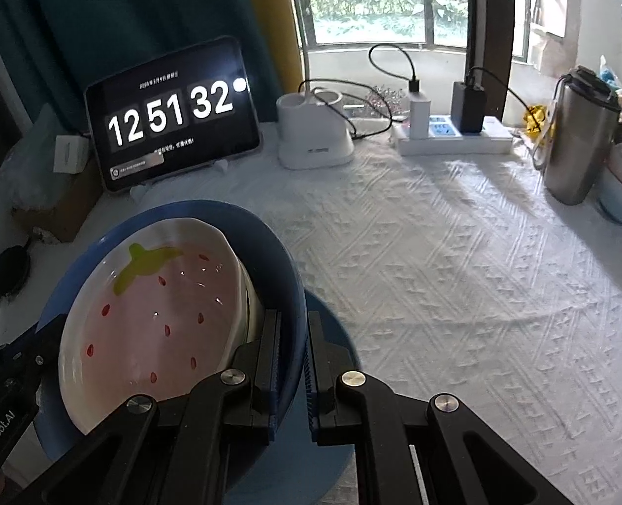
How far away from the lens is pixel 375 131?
1.397ft

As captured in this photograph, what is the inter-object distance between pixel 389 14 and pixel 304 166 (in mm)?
1762

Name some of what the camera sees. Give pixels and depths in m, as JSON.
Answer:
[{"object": "blue plate", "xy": [332, 458], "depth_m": 0.146}, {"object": "white dish", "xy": [155, 311], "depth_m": 0.167}]

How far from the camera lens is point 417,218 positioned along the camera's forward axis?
1.032ft

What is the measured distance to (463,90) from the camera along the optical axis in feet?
1.071

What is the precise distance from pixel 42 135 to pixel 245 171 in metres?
0.316

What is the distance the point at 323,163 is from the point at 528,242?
27.3 cm

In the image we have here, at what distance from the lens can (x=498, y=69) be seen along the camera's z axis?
0.403 metres

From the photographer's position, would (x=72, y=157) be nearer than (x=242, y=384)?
No

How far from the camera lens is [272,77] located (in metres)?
0.389

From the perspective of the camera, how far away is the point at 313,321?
112 millimetres

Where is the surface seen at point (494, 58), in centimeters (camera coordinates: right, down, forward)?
(34.2, -34.1, 38.9)

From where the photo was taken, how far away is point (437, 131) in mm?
377

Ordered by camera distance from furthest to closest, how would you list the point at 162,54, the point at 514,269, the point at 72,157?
1. the point at 162,54
2. the point at 72,157
3. the point at 514,269

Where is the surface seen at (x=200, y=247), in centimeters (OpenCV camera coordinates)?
(-5.8, -0.2, 15.2)

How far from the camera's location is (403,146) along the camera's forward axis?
0.380m

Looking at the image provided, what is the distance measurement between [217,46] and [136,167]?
8.37 inches

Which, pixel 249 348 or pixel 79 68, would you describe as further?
pixel 79 68
